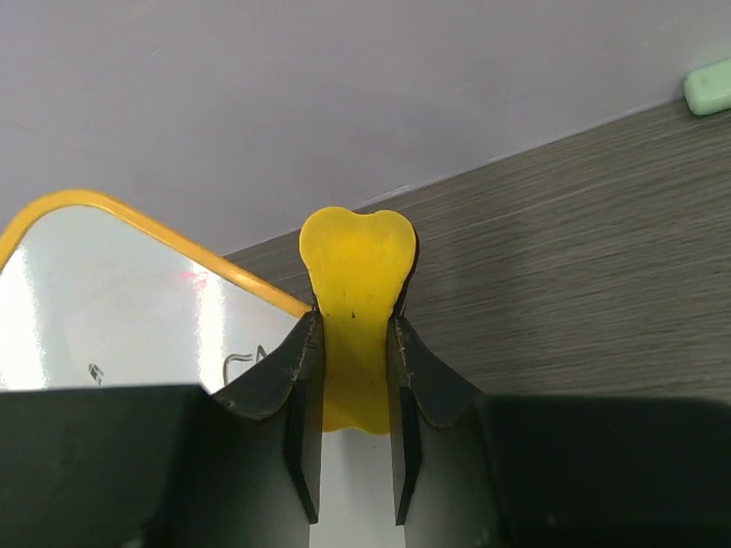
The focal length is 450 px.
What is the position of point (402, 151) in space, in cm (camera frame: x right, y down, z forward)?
(2.2, -7.6, 27.7)

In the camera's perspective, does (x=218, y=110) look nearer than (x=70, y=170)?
Yes

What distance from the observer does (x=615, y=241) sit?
22.6cm

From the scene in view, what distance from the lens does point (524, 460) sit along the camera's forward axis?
39 millimetres

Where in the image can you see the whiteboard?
(114, 308)

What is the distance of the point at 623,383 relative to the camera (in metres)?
0.204

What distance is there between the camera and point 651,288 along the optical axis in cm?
21.0

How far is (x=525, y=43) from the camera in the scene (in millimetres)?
204

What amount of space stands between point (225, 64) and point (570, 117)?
0.608 ft

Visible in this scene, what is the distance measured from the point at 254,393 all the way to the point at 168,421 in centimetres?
4.7

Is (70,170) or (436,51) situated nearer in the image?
(436,51)

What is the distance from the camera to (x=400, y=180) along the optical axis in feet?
1.006

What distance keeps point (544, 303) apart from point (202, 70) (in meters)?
0.210

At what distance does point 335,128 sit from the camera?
0.258 m

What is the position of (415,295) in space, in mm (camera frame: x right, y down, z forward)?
(30, 14, 284)

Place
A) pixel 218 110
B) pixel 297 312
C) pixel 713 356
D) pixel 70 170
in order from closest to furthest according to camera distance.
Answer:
1. pixel 297 312
2. pixel 713 356
3. pixel 218 110
4. pixel 70 170

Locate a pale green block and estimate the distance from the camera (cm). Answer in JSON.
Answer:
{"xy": [707, 88], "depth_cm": 21.5}

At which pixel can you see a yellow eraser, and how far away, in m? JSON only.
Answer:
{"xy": [356, 284], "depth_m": 0.133}

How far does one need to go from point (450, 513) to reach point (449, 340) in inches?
7.90

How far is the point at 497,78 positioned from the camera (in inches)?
8.76
